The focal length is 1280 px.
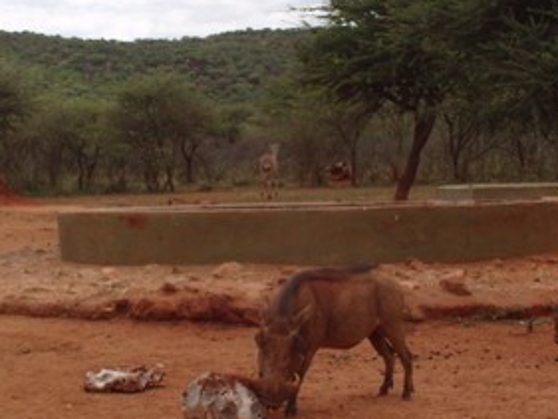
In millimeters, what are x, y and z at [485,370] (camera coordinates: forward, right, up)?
(9822, 1596, -1244)

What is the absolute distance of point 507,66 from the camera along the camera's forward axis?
1927cm

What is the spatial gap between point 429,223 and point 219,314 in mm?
3190

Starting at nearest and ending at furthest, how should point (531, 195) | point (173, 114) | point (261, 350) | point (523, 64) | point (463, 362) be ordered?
point (261, 350) < point (463, 362) < point (523, 64) < point (531, 195) < point (173, 114)

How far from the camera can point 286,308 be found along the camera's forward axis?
8.15 meters

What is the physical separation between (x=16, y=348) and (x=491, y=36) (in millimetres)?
11093

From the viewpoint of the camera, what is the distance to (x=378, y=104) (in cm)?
2578

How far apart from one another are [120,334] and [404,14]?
442 inches

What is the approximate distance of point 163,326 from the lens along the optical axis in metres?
12.1

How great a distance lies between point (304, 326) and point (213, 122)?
120 feet

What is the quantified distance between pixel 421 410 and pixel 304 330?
991mm

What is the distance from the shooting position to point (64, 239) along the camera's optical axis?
15.3 m

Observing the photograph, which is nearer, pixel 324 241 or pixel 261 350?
pixel 261 350

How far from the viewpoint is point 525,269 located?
1398 centimetres

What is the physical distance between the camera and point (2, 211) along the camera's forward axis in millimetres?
33490

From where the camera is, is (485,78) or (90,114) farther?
(90,114)

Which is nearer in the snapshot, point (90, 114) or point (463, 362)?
point (463, 362)

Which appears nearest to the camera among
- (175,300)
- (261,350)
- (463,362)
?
(261,350)

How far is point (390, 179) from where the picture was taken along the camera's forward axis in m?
42.6

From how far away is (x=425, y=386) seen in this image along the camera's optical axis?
9.24 m

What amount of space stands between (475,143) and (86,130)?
13.2 m

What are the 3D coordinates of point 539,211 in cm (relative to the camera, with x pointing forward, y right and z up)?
(1489, 305, -2)

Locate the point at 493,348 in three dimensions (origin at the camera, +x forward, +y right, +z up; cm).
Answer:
(1083, 183, -119)
